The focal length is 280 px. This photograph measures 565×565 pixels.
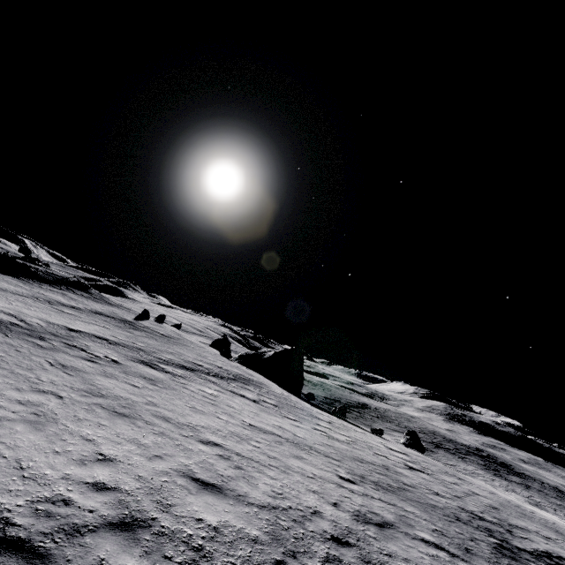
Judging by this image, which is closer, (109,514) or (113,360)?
(109,514)

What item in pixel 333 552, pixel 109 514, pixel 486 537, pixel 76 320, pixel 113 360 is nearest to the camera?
pixel 109 514

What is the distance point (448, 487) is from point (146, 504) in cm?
1701

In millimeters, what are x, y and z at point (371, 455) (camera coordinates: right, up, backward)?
(5148, -10065, -16391)

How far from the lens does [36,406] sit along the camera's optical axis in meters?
7.98

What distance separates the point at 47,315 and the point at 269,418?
18473mm

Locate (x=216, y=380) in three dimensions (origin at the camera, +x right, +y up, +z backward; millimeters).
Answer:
(-4973, -7376, -21359)

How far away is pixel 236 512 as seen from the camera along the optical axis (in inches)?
265

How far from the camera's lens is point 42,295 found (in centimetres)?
3053

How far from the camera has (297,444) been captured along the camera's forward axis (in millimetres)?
13594

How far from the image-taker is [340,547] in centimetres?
691

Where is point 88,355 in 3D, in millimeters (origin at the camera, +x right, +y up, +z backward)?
(-10321, -3879, -15047)

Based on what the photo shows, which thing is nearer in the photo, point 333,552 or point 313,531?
point 333,552

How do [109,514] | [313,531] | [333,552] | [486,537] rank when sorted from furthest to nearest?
[486,537]
[313,531]
[333,552]
[109,514]

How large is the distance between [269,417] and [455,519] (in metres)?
9.52

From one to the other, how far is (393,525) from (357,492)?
1.73 m

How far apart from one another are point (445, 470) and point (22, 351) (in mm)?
26250

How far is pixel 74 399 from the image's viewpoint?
30.6ft

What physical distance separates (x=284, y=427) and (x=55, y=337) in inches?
546

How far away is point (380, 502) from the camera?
10.5 metres

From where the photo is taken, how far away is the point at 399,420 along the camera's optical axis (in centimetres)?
7275

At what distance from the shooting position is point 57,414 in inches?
315

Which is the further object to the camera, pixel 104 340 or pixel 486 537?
pixel 104 340
